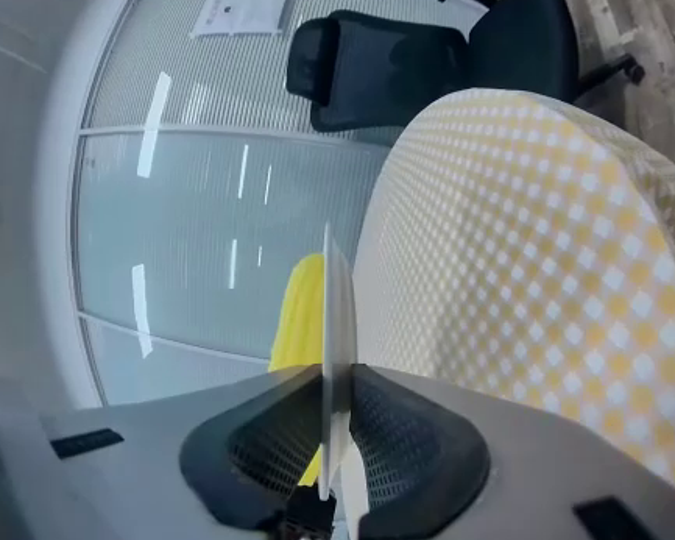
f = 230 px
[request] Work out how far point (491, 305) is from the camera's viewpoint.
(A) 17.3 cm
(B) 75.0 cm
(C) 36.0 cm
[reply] (A) 17.3 cm
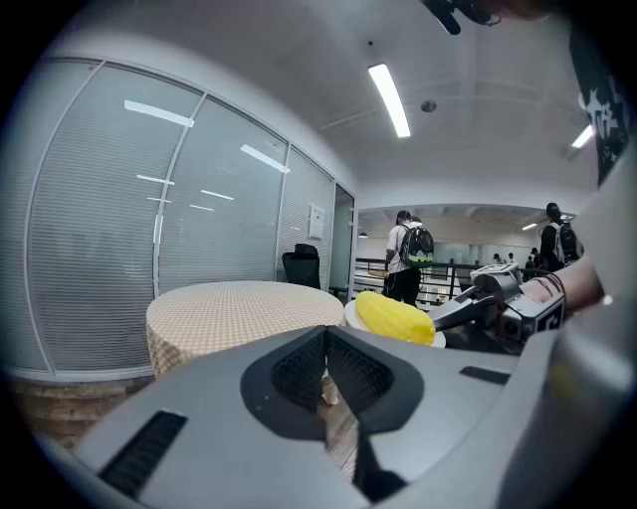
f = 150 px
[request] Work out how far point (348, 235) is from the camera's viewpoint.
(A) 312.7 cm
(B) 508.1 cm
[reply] (A) 312.7 cm
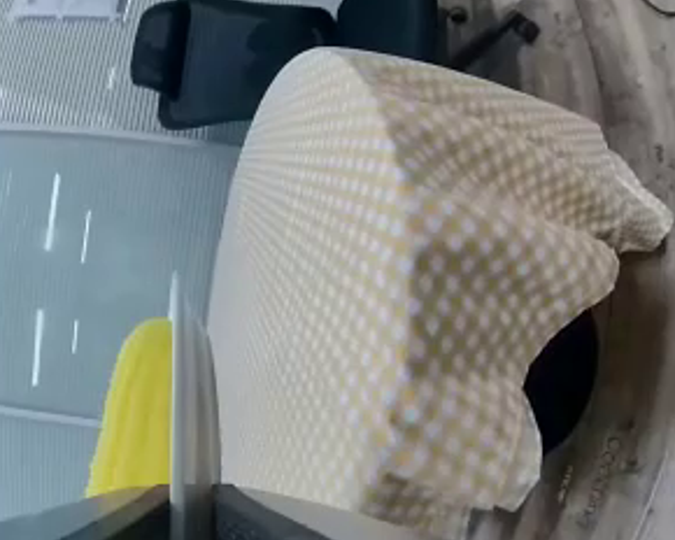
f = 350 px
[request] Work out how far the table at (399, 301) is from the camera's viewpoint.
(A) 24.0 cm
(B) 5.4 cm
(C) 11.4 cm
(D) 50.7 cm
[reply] (A) 24.0 cm
